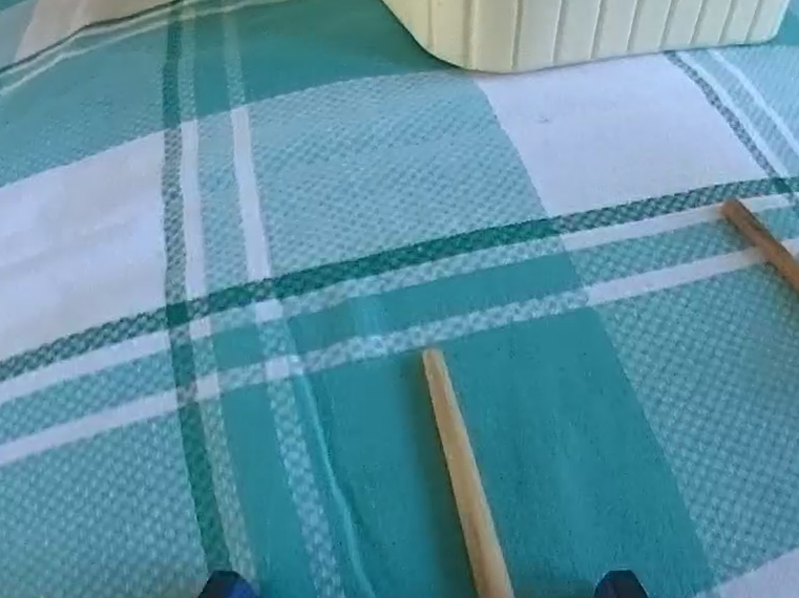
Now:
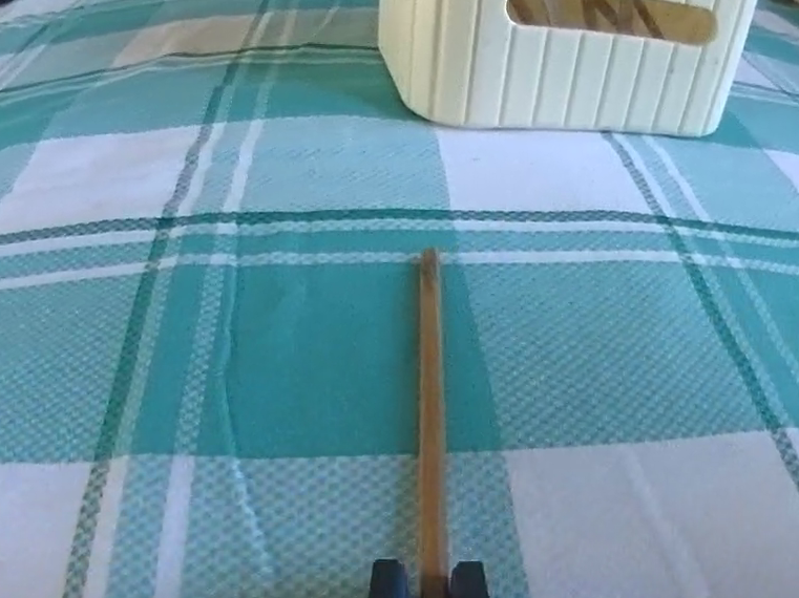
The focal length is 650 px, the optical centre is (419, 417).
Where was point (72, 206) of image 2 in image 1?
[36, 305]
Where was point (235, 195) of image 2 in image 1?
[256, 244]
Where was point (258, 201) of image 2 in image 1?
[293, 251]
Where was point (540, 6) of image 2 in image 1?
out of view
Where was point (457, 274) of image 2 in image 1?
[595, 324]
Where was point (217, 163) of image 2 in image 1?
[210, 190]
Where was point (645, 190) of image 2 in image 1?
[746, 139]
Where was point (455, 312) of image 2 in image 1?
[612, 392]
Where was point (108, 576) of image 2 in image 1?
out of view
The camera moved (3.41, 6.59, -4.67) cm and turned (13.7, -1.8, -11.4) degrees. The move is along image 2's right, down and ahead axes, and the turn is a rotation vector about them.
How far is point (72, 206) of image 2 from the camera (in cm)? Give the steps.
In image 1: (36, 305)
Lens distortion: too large to triangulate
Estimated depth ~ 20.7 cm
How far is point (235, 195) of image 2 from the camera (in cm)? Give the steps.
In image 1: (256, 244)
Lens distortion: too large to triangulate
Estimated depth ~ 21.3 cm
